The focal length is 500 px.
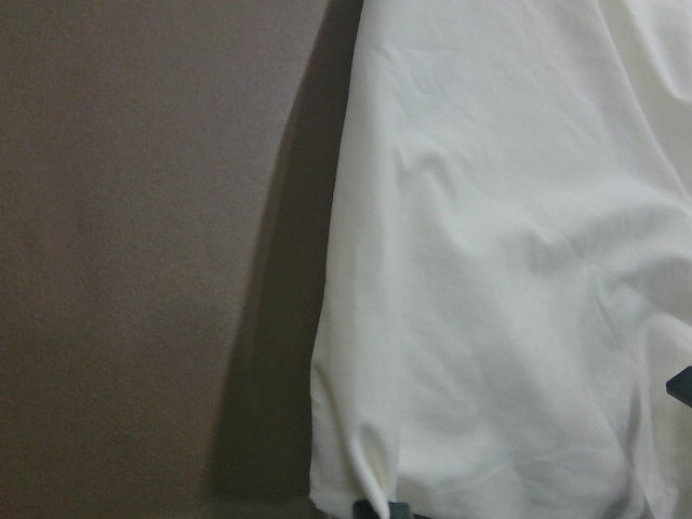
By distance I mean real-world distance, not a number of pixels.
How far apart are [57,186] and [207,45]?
7.0 centimetres

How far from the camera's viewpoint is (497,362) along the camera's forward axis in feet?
0.68

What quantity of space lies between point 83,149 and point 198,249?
44 mm

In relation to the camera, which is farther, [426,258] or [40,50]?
[426,258]

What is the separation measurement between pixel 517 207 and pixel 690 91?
0.656ft

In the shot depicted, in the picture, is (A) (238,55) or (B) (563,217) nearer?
(A) (238,55)

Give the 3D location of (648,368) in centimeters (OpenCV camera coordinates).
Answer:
(18.2, 6.4, 30.2)

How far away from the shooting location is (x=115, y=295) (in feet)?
0.48

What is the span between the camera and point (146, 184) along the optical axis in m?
0.16

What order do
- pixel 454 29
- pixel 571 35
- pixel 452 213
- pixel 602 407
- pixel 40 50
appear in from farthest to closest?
1. pixel 571 35
2. pixel 602 407
3. pixel 454 29
4. pixel 452 213
5. pixel 40 50

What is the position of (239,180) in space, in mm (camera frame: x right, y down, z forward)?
(-37, -28, 174)

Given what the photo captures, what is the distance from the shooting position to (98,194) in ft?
0.48

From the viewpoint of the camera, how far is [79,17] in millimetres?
150

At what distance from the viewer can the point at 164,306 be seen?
0.507 ft

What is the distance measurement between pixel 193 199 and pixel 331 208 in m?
0.05

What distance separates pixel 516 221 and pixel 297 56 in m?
0.12

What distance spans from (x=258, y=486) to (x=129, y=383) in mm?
55

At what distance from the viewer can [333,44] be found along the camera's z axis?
0.20m

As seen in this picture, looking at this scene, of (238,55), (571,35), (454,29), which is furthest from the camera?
(571,35)

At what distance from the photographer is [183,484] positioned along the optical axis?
0.15 m

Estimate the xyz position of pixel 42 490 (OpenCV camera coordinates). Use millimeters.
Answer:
(-80, 60, 131)

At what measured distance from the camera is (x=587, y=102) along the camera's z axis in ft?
0.99

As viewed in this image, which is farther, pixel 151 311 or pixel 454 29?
pixel 454 29
